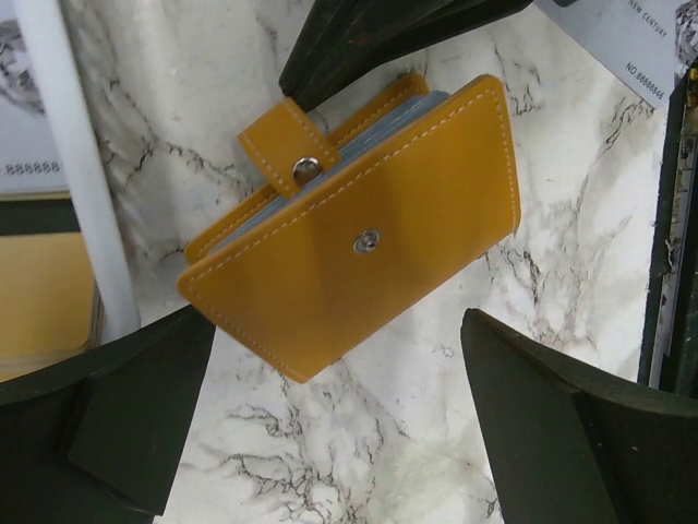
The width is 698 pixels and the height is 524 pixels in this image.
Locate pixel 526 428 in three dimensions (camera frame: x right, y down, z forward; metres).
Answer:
(0.038, 0.035, 0.093)

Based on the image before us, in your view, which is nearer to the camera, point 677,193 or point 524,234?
point 524,234

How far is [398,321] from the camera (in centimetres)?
18.8

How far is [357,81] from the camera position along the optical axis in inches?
5.69

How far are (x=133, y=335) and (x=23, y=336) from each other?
1.03 inches

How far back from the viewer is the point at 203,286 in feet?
0.384

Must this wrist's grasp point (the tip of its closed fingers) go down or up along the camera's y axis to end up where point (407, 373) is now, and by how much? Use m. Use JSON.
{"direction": "down", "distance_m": 0.032}

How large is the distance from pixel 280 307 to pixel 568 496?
0.087 metres

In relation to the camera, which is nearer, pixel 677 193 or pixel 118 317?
pixel 118 317

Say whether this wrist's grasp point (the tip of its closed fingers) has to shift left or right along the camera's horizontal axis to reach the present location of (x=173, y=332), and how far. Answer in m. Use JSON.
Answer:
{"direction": "left", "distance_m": 0.043}

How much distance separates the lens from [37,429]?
68mm

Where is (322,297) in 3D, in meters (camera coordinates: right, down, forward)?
(-0.009, 0.010, 0.135)

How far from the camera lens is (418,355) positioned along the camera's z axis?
0.199m

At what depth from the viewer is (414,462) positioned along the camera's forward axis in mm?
227

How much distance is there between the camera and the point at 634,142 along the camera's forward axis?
183mm

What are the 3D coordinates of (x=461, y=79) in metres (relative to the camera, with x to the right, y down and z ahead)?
(0.040, -0.068, 0.154)

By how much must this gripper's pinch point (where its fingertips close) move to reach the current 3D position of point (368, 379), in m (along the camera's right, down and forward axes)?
(0.014, 0.033, 0.048)

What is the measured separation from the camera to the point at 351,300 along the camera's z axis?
0.141 meters

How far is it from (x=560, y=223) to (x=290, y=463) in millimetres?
168

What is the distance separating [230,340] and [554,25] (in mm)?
171

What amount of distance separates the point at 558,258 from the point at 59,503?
198mm

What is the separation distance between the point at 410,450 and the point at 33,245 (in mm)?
189

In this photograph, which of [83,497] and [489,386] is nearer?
[83,497]

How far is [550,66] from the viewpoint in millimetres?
160

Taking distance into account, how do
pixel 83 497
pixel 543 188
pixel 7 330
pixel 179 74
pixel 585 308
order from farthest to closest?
pixel 585 308
pixel 543 188
pixel 179 74
pixel 7 330
pixel 83 497

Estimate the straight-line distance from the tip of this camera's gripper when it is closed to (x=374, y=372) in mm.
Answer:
58

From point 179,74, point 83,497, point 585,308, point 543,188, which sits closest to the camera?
point 83,497
